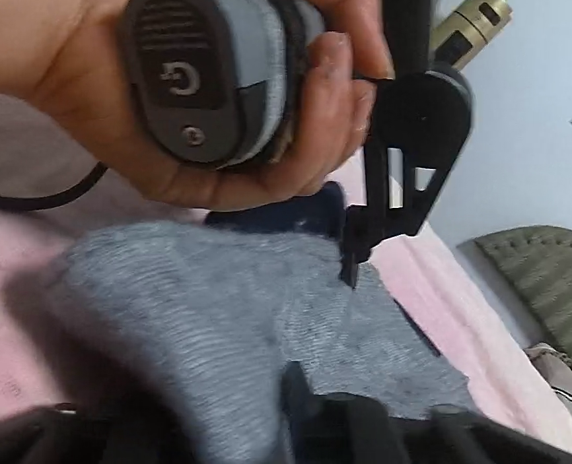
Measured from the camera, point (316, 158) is 5.2 inches away.
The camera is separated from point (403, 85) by 7.8 inches.
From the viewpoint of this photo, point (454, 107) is 7.7 inches away.
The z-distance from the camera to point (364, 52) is 5.7 inches.
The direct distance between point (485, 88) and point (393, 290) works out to 50.2 inches.
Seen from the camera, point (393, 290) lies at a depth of 13.7 inches.
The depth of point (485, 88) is 54.9 inches.
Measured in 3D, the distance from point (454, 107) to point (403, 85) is 0.9 inches.
